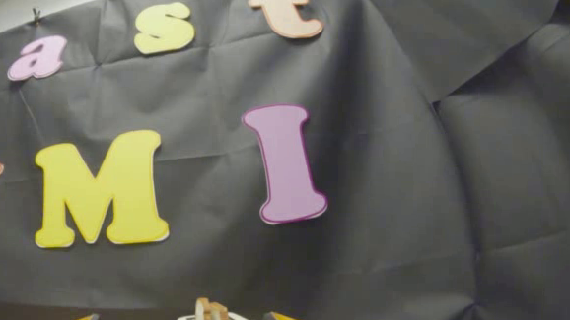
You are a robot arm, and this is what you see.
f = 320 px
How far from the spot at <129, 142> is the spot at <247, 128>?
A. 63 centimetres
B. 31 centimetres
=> B. 31 centimetres
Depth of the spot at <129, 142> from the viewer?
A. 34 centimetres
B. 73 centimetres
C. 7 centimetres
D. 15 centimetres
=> B. 73 centimetres
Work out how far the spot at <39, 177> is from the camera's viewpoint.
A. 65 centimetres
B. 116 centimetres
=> A. 65 centimetres
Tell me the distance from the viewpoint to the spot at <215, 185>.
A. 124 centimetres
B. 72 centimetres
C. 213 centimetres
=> B. 72 centimetres
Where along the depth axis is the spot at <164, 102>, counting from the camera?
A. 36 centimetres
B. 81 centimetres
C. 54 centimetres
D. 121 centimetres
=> B. 81 centimetres
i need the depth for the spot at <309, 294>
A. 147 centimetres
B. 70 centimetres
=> B. 70 centimetres
